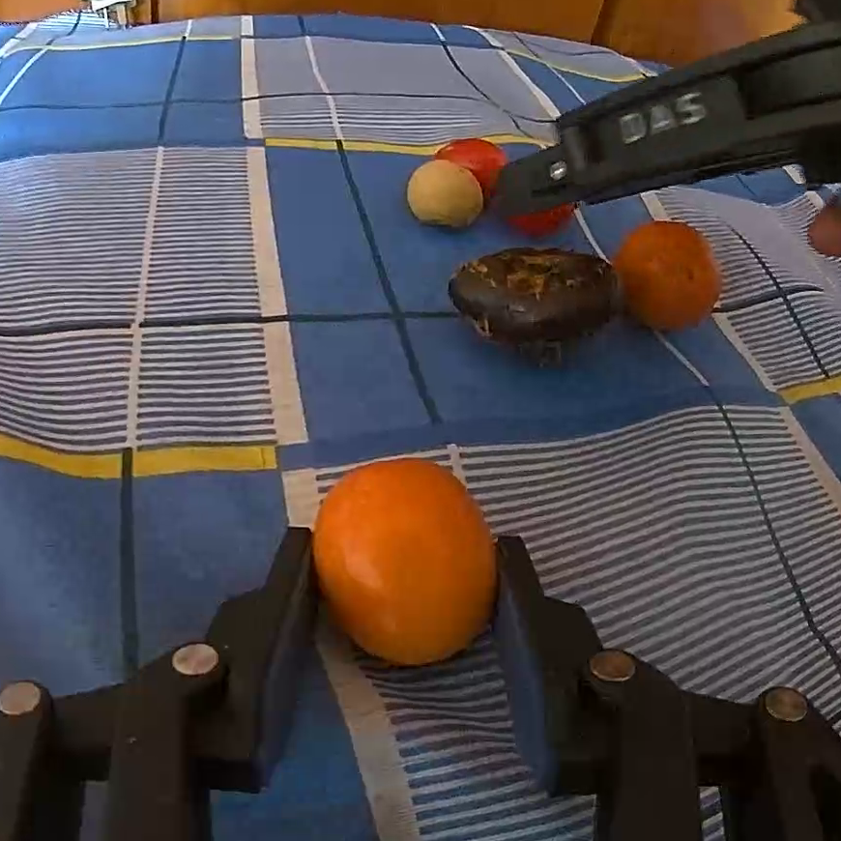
With equal real widths, which would appear wider in the image: the orange at <402, 538> or the small red fruit at <482, 159>? -> the orange
Cropping in from just one edge, from which edge, top or bottom, would the orange at <402, 538> survive longer than the small red fruit at <482, 159>? -> top
If the orange at <402, 538> were picked up and set down right beside the small red fruit at <482, 159>, would it have moved mostly away from the camera or toward the camera? -> away from the camera
